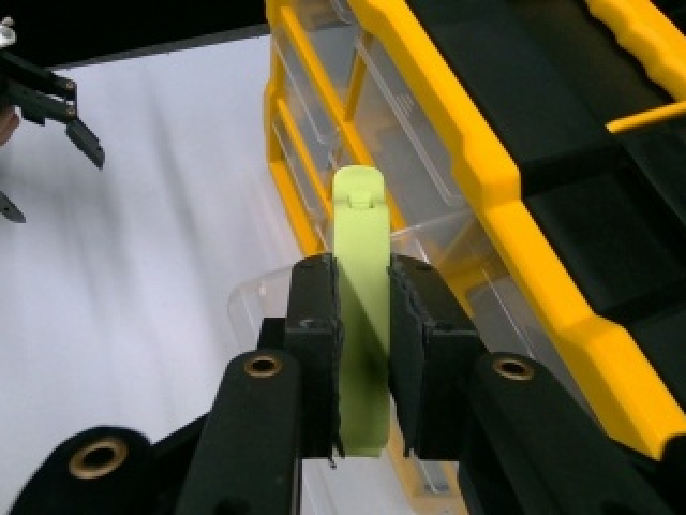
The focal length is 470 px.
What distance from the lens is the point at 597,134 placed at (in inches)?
7.83

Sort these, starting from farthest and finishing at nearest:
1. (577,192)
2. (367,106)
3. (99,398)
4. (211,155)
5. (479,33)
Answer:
(211,155) → (99,398) → (367,106) → (479,33) → (577,192)

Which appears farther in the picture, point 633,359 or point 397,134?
point 397,134

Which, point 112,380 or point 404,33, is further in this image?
point 112,380

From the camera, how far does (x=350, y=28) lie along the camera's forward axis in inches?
11.24

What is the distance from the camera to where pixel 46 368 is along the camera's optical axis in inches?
16.36

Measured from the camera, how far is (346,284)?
3.44 inches

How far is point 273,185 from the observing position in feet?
1.774

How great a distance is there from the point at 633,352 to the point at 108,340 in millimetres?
428

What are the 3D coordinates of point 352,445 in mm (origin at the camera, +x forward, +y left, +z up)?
(85, -2, -34)

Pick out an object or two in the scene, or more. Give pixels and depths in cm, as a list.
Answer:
- green clip (359, 312): 8.7 cm

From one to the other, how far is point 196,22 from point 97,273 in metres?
0.457

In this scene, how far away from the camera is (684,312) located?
0.167m

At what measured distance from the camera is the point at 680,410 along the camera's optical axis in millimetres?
149

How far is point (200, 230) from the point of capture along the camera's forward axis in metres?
0.501

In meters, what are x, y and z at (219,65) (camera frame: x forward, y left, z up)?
(0.608, 0.164, 0.255)

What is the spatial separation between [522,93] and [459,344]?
0.553ft

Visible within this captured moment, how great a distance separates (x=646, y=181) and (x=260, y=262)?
1.214 feet
